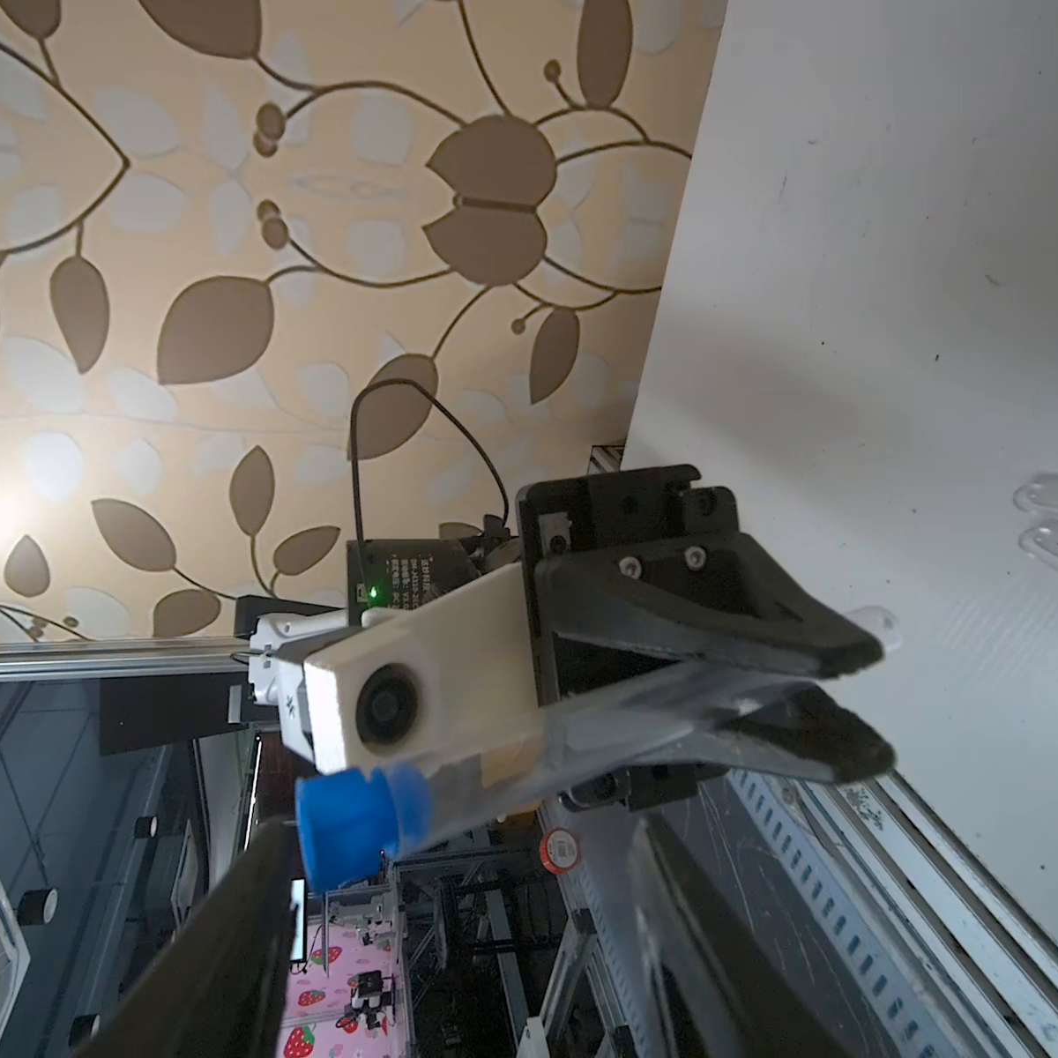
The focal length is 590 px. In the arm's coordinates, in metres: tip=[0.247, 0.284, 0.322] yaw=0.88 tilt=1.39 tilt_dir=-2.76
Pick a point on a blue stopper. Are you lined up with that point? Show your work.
Blue stopper: at (353, 824)
Going straight down, the gripper lands at: (452, 856)
Gap right in the picture ≈ -0.002 m
Gap up in the picture ≈ 0.004 m
Picture right, in the arm's axes = (cos(yaw), sin(yaw)) = (cos(0.88), sin(0.88)) = (0.637, 0.771)
Picture up, in the arm's axes = (-sin(yaw), cos(yaw)) = (-0.771, 0.637)
Move = gap right * picture right + gap up * picture up = -0.002 * (0.637, 0.771) + 0.004 * (-0.771, 0.637) = (-0.004, 0.001) m
Goal = tip + move = (0.247, 0.284) + (-0.004, 0.001) = (0.243, 0.285) m
Distance to move = sqrt((-0.004)^2 + 0.001^2) = 0.004 m
Lined up (within 0.02 m)? 0.004 < 0.02, so yes
